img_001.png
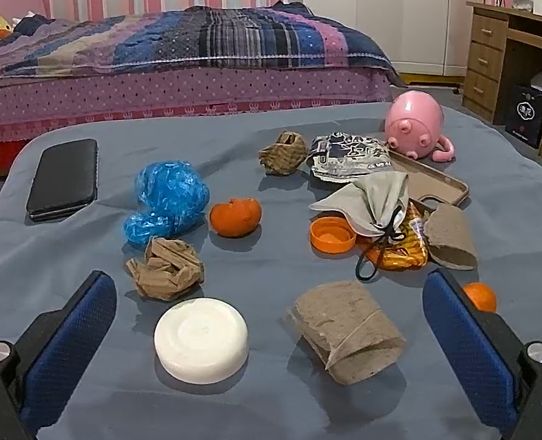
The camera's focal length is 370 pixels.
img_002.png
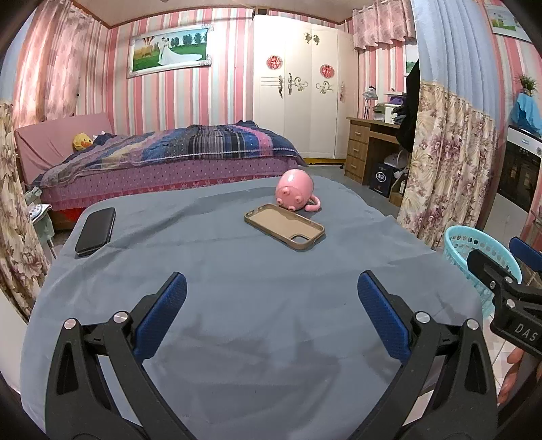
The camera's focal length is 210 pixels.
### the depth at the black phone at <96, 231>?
12.2 in

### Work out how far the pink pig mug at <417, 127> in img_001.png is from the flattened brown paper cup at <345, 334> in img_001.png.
12.4 in

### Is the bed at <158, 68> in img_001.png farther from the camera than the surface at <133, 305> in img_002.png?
Yes

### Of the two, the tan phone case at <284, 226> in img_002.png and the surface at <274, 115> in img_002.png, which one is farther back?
The surface at <274, 115> in img_002.png

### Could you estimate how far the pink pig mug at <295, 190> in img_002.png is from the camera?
16.4 in

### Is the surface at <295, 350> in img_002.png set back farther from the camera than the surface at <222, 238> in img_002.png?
No

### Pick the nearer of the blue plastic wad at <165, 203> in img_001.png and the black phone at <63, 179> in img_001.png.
The blue plastic wad

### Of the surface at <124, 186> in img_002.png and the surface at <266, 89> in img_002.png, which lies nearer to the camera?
The surface at <124, 186> in img_002.png

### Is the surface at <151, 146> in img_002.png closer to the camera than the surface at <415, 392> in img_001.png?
No

